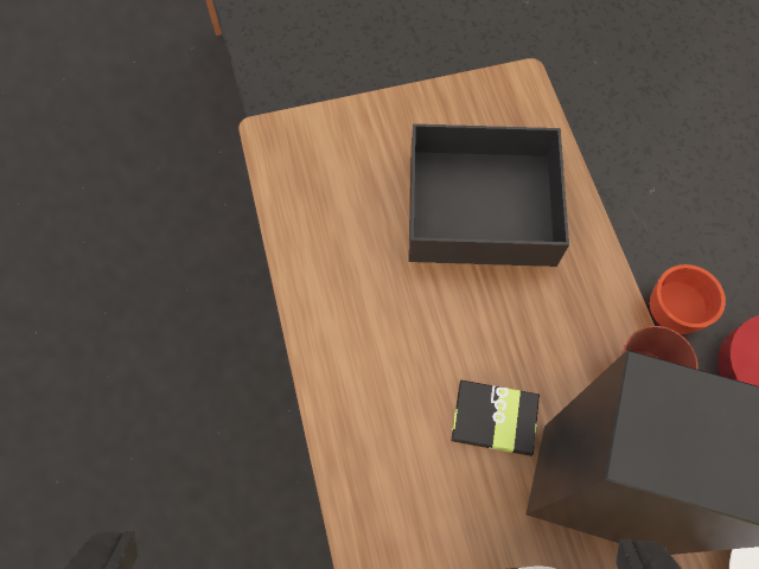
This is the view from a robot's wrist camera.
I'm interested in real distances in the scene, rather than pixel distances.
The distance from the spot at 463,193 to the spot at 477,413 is 16.8 cm.
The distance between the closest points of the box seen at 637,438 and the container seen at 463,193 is 11.7 cm.
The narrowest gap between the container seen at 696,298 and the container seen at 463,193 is 6.6 cm.
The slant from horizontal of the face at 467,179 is 0 deg.
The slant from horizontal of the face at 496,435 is 0 deg.
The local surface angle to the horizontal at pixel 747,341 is 0 deg.
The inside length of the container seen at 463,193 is 10.4 cm.
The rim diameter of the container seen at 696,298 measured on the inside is 4.1 cm.
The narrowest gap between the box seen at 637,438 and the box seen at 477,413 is 0.4 cm.
